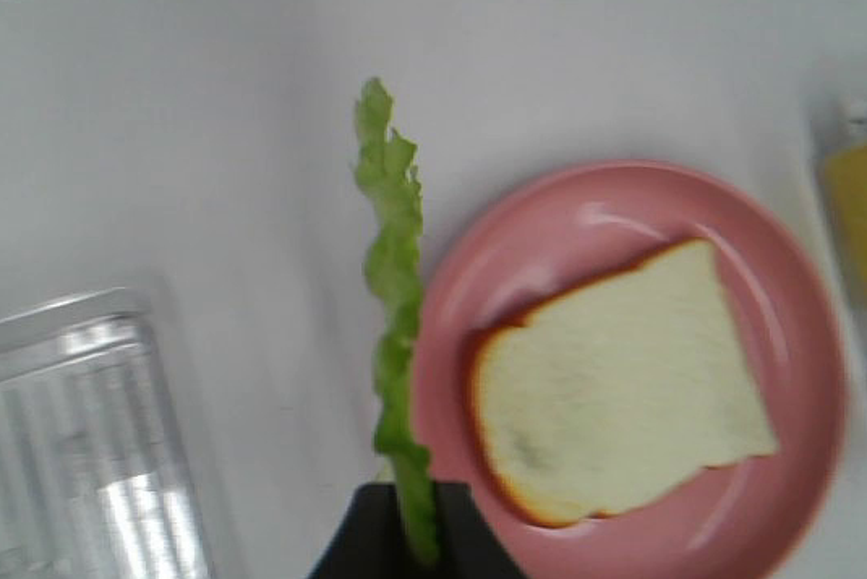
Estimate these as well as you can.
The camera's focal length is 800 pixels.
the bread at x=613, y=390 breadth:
12.9 centimetres
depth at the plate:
36.7 centimetres
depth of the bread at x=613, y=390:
34.6 centimetres
